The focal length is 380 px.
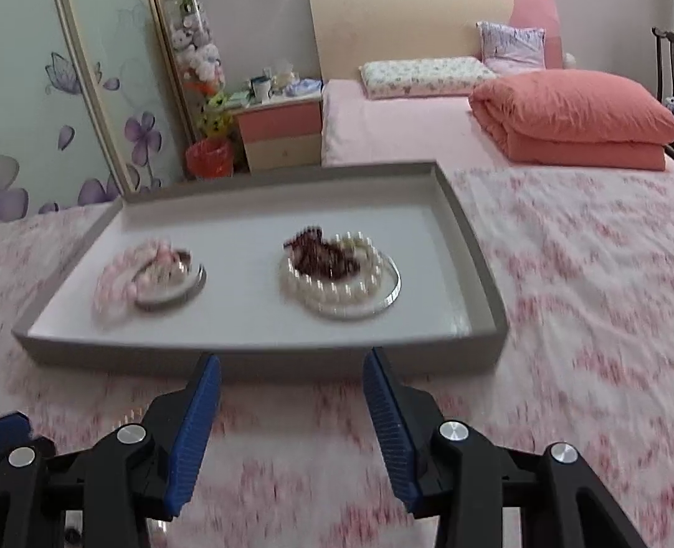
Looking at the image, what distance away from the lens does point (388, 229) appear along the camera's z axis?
0.317m

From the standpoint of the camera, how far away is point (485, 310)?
21.7cm

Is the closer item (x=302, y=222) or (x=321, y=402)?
(x=321, y=402)

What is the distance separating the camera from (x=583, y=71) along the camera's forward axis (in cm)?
104.0

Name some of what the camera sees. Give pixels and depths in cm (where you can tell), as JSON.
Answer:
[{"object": "grey tray", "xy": [269, 354], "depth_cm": 18.9}, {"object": "silver bangle", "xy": [151, 279]}]

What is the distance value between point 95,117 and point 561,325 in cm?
173.8

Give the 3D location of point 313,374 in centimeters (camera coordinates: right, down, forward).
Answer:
(-1.2, 5.4, 20.1)

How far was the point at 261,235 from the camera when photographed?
1.080ft

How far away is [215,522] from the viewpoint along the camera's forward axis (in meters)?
0.147

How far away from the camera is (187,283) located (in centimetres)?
27.2

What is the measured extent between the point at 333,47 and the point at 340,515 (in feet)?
7.242

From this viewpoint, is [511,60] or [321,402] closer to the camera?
[321,402]

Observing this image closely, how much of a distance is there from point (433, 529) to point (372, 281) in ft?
0.533

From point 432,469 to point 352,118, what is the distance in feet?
5.195

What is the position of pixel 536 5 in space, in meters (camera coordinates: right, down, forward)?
(1.246, -1.558, 1.639)

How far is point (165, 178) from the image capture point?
1.923m

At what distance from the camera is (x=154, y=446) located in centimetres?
7.0
